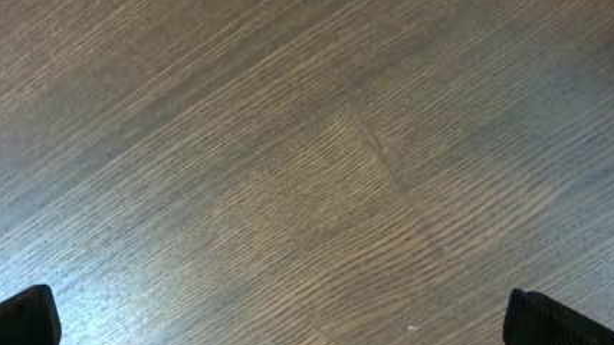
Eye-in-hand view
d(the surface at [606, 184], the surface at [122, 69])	0.26 m
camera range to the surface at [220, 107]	0.25 m
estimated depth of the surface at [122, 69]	0.26 m
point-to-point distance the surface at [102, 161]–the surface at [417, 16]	0.19 m
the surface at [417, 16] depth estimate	0.25 m
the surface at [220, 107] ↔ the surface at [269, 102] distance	0.03 m
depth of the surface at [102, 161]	0.26 m
